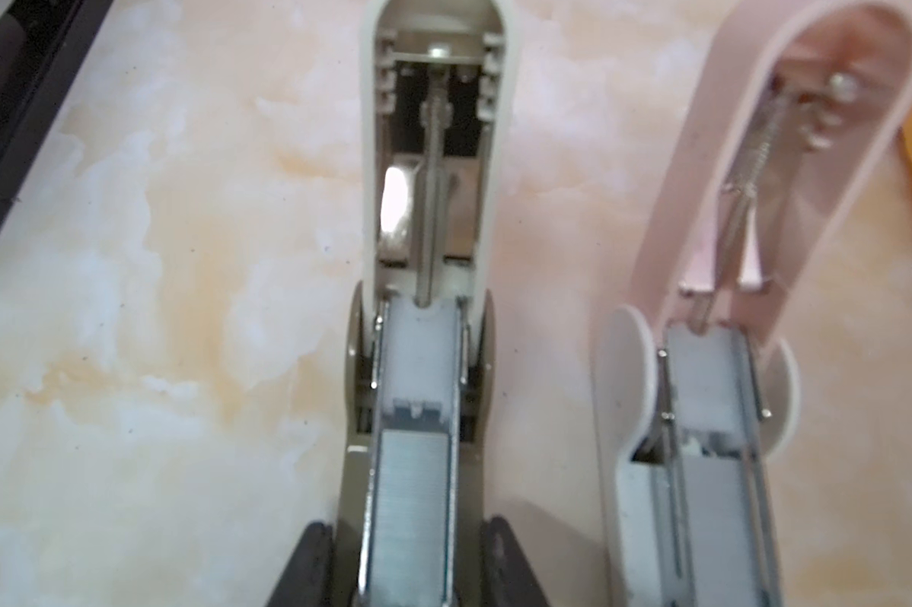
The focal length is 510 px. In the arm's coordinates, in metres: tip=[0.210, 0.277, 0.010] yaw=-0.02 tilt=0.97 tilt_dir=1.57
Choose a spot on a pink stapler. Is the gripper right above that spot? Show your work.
Pink stapler: at (824, 46)
Where the gripper would land: (395, 550)
Offset right in the picture ≈ 0.057 m
Offset up in the picture ≈ 0.054 m
Picture right, in the arm's axes = (cos(yaw), sin(yaw)) = (cos(-0.02), sin(-0.02)) = (1.000, -0.020)
Picture up, in the arm's axes = (-sin(yaw), cos(yaw)) = (0.020, 1.000)
Move = offset right × picture right + offset up × picture up = 0.057 × (1.000, -0.020) + 0.054 × (0.020, 1.000) = (0.058, 0.053) m
Goal = tip + move = (0.210, 0.277) + (0.058, 0.053) = (0.268, 0.330) m
Length of the move = √(0.058² + 0.053²) = 0.079 m
Lined up (within 0.02 m)? 0.079 ≥ 0.02, so no
